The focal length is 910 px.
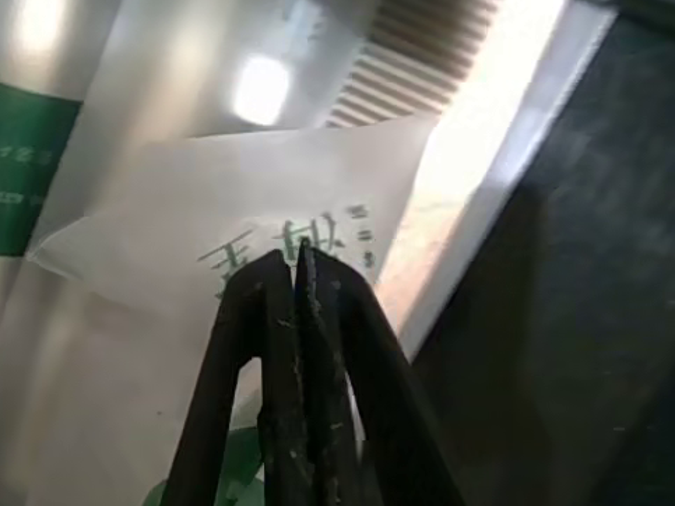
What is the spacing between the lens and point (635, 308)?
0.565 feet

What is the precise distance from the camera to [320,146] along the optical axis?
14.8 centimetres

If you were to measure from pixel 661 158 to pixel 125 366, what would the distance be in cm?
9.8

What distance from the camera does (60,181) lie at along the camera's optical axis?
14.6 cm

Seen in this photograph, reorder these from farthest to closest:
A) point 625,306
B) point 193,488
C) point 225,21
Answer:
point 625,306 → point 225,21 → point 193,488

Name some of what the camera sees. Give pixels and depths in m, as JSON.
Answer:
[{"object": "sachet", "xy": [220, 220], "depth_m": 0.146}]

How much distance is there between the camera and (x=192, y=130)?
0.481 feet

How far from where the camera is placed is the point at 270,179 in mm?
147

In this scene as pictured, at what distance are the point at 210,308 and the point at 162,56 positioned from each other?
40 millimetres

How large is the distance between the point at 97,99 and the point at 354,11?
1.67 inches

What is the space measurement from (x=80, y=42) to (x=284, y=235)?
44mm

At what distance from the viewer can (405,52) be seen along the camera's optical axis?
15.1cm

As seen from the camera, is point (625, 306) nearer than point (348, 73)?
No

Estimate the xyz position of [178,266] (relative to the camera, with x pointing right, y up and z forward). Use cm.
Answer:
(-2.6, -0.2, 14.6)

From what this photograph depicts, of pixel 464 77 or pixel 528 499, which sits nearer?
pixel 464 77

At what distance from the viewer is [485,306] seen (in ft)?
0.559

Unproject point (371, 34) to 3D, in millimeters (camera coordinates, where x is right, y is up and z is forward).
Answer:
(5, 34, 148)

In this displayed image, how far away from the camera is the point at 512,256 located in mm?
167
